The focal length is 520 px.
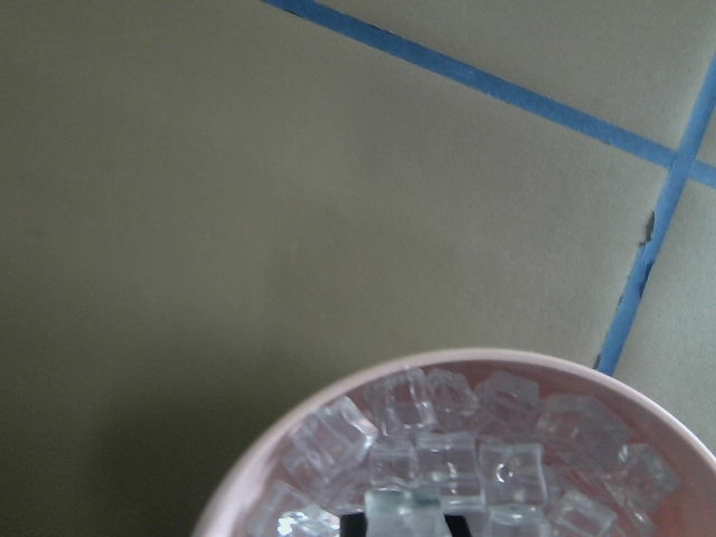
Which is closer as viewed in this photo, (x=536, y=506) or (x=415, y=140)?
(x=536, y=506)

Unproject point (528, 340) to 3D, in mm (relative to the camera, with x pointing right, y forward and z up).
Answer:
(88, 268, -38)

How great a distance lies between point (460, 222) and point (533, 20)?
111 mm

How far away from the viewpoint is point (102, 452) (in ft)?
0.861

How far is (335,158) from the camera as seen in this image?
26.6cm

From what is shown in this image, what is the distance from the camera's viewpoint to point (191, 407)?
0.264 meters

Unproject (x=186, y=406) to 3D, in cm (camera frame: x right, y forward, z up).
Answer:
(-8.8, 26.4, -7.1)

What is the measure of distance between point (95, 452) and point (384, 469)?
154 millimetres

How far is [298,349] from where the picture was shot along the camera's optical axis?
0.870ft

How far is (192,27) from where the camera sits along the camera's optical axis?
264 mm

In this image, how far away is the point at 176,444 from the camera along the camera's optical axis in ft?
0.864

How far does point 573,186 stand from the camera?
0.268m

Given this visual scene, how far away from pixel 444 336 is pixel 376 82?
5.33 inches

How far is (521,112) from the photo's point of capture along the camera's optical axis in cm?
26.8

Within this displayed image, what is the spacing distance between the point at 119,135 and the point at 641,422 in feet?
0.873

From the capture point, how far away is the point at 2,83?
0.262m

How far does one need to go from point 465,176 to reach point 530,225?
0.042 meters

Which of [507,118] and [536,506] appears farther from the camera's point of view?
[507,118]

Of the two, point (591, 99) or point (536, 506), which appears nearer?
point (536, 506)

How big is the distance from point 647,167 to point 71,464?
333 millimetres

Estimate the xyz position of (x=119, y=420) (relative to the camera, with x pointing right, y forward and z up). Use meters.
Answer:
(-0.122, 0.263, -0.078)
